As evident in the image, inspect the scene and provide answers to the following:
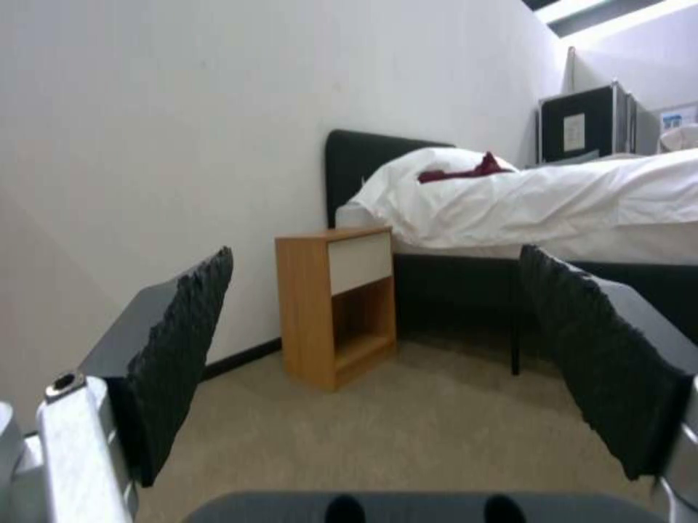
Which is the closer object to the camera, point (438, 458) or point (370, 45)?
point (438, 458)

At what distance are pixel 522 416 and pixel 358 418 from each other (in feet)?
1.623

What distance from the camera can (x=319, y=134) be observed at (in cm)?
188.2

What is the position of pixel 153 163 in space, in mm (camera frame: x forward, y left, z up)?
(1328, 741, 280)

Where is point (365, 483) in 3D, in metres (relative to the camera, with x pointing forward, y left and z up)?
(0.863, -0.037, -0.405)

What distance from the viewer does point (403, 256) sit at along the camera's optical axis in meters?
1.572

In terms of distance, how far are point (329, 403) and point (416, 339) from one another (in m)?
0.634

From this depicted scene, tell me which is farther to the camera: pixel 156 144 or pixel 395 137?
pixel 395 137

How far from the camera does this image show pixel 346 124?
79.31 inches

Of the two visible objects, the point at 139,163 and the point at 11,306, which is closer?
the point at 11,306

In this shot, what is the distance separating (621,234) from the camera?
1.027m

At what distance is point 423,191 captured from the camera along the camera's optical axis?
1518 mm

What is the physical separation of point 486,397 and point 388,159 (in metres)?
1.303

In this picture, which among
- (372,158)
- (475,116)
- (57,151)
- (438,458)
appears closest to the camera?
(438,458)

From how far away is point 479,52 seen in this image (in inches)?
120.08

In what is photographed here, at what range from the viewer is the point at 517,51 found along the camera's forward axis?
3.618 metres

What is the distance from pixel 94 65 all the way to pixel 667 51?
5.539 metres

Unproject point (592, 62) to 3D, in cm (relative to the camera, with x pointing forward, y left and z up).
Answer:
(458.6, -314.4, 194.4)

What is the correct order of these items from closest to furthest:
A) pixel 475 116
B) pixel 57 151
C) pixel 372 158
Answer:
1. pixel 57 151
2. pixel 372 158
3. pixel 475 116

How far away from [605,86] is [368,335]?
11.362ft

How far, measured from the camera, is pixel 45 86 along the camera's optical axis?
1112mm

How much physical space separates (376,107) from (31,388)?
1875 mm

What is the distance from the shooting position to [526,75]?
3791 mm
